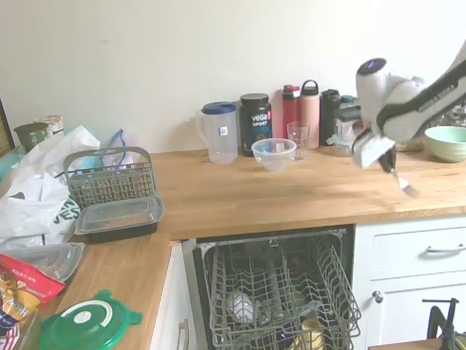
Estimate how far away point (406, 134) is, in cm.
82.6
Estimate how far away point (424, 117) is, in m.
0.786
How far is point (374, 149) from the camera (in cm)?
101.5
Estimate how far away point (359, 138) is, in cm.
98.2
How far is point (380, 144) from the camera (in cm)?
101.9
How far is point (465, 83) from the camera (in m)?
0.704
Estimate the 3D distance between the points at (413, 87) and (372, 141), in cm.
18.9
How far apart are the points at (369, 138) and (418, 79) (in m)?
0.192
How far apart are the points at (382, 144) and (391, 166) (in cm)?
11.6
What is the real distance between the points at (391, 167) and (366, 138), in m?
0.174
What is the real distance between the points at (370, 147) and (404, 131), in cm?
18.7
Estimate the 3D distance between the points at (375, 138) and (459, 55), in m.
0.323
